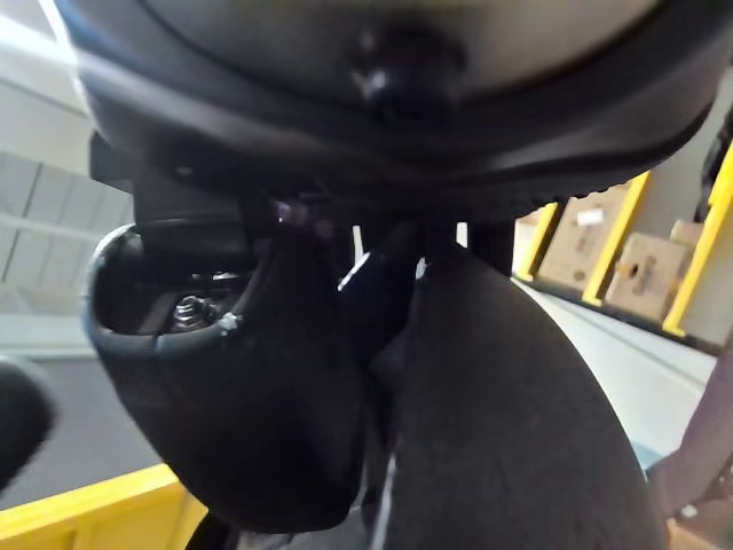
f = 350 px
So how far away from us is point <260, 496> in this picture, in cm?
6 centimeters.

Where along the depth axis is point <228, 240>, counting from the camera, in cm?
6 centimeters.

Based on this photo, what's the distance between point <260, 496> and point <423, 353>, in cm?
4 centimeters.

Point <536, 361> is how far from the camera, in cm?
6 centimeters.

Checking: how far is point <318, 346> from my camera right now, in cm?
7 centimeters.

